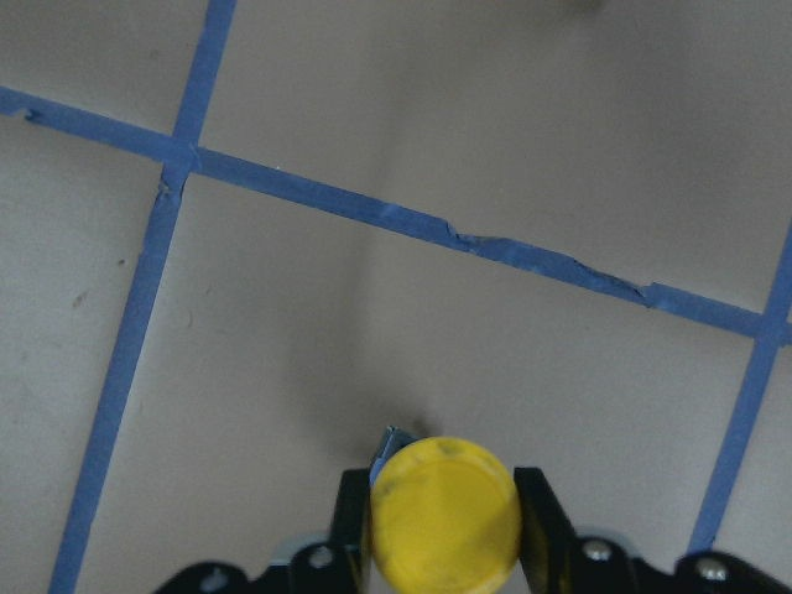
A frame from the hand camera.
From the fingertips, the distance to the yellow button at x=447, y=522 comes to 1 centimeter.
